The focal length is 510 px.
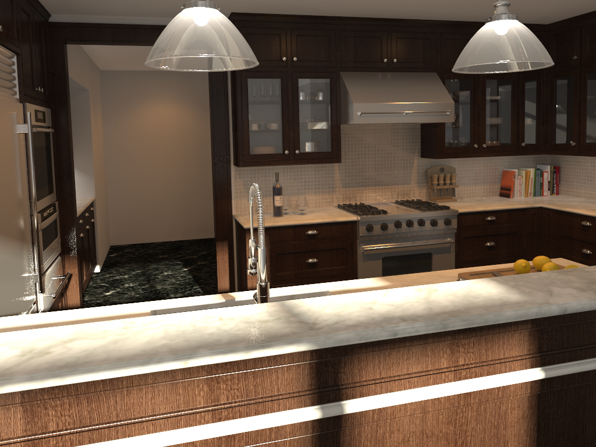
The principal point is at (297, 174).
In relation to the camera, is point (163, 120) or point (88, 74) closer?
point (88, 74)

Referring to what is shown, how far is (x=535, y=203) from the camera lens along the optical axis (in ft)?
15.5

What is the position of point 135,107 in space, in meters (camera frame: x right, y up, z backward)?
(-2.42, 1.00, -7.64)

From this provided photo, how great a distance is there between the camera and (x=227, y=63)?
1592 millimetres

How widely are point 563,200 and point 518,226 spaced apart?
1.95 feet

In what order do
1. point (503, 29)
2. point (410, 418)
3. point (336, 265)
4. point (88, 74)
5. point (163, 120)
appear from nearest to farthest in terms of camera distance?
point (410, 418)
point (503, 29)
point (336, 265)
point (88, 74)
point (163, 120)

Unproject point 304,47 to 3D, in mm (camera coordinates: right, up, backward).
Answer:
(57, 1077, -4341)

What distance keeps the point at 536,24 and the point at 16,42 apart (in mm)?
4409

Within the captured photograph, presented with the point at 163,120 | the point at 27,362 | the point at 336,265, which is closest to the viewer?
the point at 27,362

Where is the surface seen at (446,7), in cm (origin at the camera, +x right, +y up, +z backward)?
(120, 135, -415)

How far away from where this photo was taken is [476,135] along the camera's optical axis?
15.9 ft

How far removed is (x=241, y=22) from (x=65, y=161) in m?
1.82

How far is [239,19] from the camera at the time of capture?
4.17 m

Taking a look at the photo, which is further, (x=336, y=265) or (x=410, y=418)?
(x=336, y=265)

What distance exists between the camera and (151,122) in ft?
25.3

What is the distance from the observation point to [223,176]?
14.8 feet

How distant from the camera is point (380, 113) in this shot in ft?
13.8

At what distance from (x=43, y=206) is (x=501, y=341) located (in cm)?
311

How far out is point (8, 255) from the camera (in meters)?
2.69

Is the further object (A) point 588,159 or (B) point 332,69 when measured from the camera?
(A) point 588,159

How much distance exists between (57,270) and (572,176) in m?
4.76

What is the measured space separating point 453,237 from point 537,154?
1.36 metres

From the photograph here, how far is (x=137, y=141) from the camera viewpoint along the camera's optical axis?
7.69m
